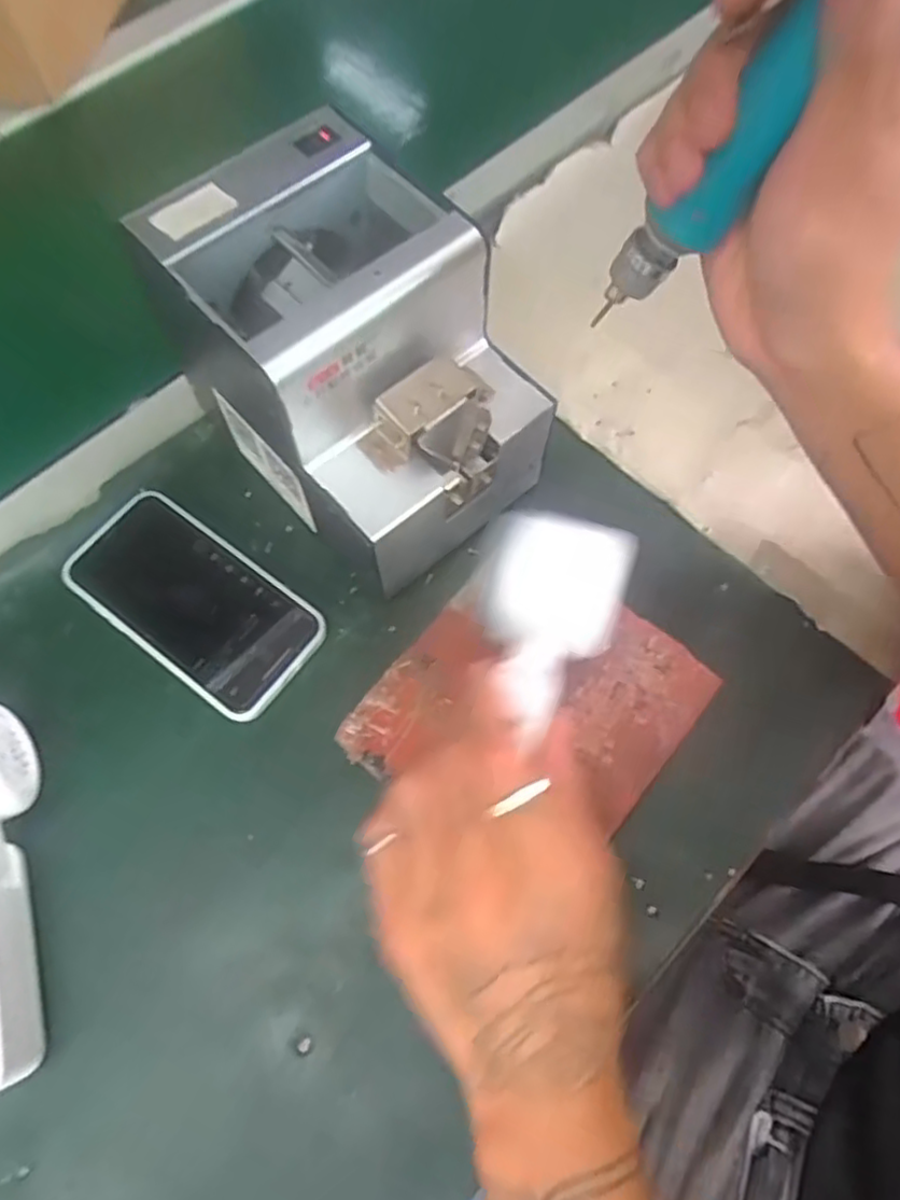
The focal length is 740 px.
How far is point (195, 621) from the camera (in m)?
0.410
